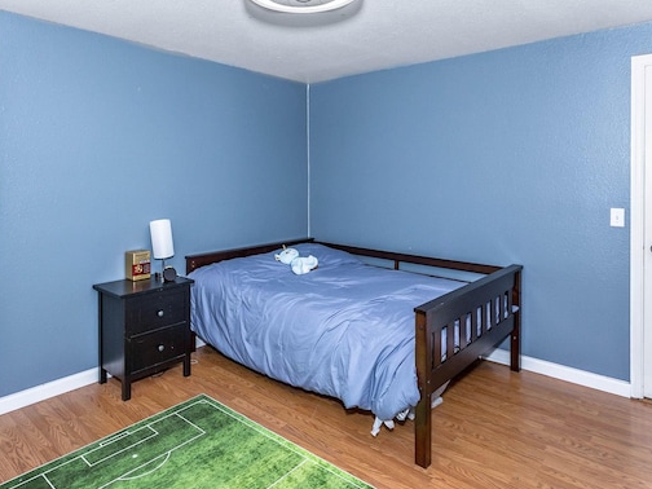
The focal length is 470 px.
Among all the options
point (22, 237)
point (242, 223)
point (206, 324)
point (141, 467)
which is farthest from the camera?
point (242, 223)

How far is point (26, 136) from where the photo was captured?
266cm

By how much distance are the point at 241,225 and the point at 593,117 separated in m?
2.69

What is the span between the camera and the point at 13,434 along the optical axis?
7.84ft

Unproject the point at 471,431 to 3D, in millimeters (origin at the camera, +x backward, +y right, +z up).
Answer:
(-2558, 786, -1017)

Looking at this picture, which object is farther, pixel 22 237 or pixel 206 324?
pixel 206 324

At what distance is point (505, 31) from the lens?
3068mm

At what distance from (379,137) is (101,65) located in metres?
2.24

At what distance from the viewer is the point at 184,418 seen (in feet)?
8.49

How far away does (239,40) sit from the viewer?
126 inches

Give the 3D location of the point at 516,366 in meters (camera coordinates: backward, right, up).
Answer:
(-3.41, 1.36, -0.88)

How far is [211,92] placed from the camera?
3.73 metres

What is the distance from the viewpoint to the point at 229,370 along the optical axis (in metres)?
3.32

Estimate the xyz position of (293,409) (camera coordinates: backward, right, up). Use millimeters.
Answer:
(-2756, -200, -988)

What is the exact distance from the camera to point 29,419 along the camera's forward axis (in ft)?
8.34

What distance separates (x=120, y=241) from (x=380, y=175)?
221 cm

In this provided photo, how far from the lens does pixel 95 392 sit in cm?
291

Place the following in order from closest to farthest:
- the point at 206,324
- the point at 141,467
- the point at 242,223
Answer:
the point at 141,467 < the point at 206,324 < the point at 242,223

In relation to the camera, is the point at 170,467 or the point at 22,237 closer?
the point at 170,467

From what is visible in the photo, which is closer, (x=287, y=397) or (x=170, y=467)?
(x=170, y=467)

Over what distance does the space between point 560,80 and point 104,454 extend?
3.52 m

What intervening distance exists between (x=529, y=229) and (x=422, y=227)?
0.82 meters

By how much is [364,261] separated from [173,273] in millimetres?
1775
